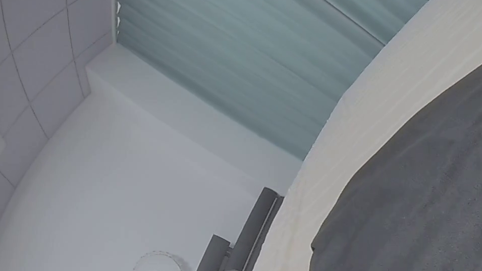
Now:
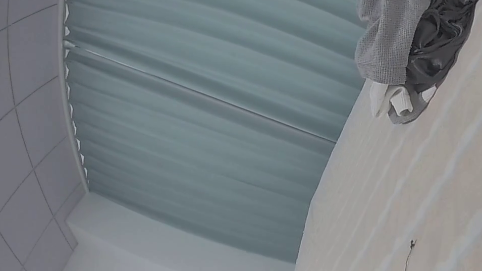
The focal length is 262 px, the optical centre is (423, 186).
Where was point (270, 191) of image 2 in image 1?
[303, 79]
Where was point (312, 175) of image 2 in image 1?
[351, 74]
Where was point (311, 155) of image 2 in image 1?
[357, 53]
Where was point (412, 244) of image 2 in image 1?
out of view
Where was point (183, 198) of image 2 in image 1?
[213, 65]
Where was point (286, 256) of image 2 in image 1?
[296, 149]
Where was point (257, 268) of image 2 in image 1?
[265, 154]
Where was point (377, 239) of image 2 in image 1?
[479, 57]
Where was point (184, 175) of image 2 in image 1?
[221, 41]
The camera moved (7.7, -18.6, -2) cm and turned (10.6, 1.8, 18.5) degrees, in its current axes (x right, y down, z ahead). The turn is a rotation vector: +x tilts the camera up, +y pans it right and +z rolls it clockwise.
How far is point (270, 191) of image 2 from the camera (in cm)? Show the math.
In image 1: (303, 79)
Lens distortion: too large to triangulate
Depth ≈ 198.7 cm
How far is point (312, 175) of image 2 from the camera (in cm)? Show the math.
In image 1: (351, 74)
Lens distortion: too large to triangulate
Depth ≈ 195.7 cm
